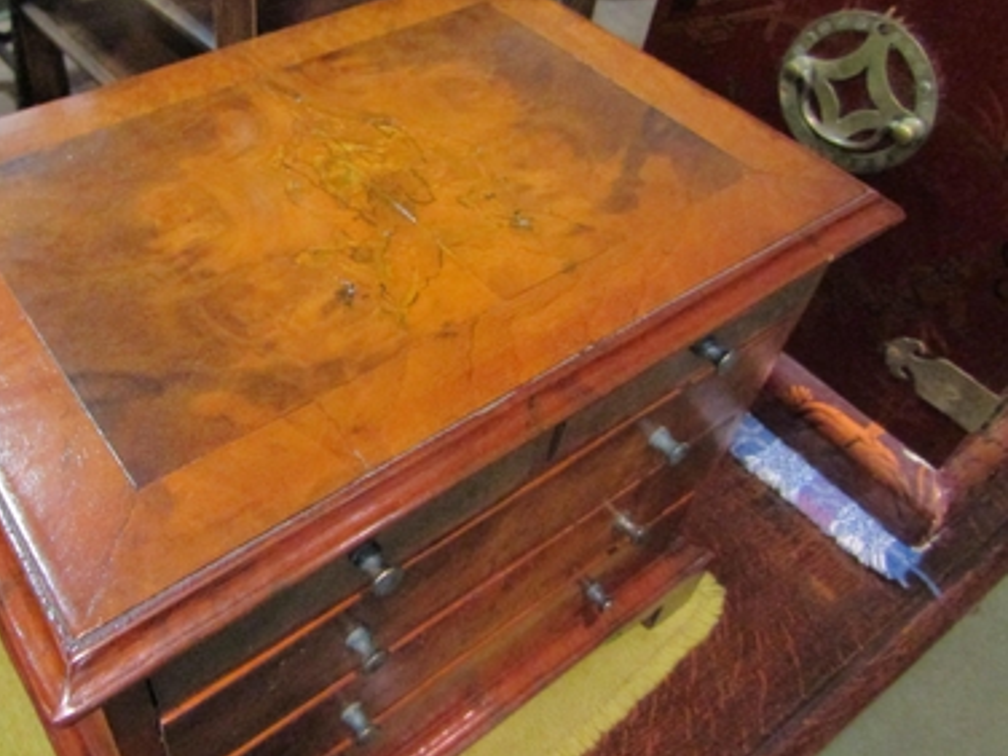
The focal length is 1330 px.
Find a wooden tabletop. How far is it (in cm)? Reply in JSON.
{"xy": [296, 293], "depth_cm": 50.7}
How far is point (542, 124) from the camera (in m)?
0.58
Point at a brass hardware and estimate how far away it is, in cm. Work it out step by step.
Pixel: (880, 81)
Edges: (802, 33), (915, 151)
Apparent size = sqrt((915 - 802)^2 + (151 - 33)^2) = 163 px
True size: about 8.0 cm
Distance = focal length * true size / apparent size = 1330 * 8.0 / 163 = 65.3 cm
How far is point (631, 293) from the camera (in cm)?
51.5
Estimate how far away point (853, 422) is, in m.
0.74
